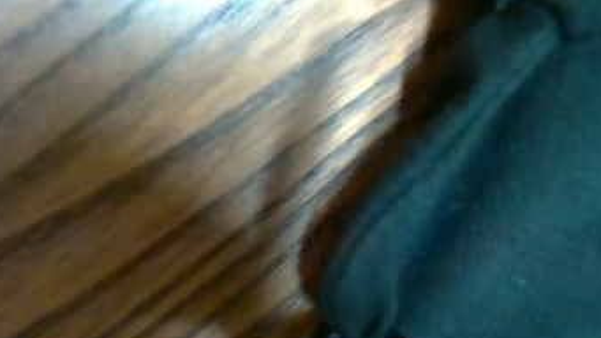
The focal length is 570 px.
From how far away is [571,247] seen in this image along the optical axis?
0.105 m

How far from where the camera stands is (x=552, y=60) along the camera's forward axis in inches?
3.87

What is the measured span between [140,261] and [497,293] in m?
0.063

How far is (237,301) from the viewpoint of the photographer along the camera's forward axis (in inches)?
3.75

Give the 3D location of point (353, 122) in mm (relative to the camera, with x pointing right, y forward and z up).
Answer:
(9, 96, 8)

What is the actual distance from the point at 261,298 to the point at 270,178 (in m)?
0.020

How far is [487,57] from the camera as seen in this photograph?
0.314 feet

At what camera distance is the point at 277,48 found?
9.1 cm

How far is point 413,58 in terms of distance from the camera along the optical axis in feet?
0.317

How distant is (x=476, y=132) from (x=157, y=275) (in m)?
0.058

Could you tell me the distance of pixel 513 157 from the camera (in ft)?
0.326

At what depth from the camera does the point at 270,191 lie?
3.70 inches

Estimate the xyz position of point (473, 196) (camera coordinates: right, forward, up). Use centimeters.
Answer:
(3.1, 10.0, -0.5)

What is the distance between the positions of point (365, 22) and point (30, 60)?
0.050 m

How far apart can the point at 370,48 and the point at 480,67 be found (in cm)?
1.9

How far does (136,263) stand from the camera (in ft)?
0.297

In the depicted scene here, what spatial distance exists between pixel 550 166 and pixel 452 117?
0.022m

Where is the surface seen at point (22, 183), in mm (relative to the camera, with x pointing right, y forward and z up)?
(-39, 85, -2)
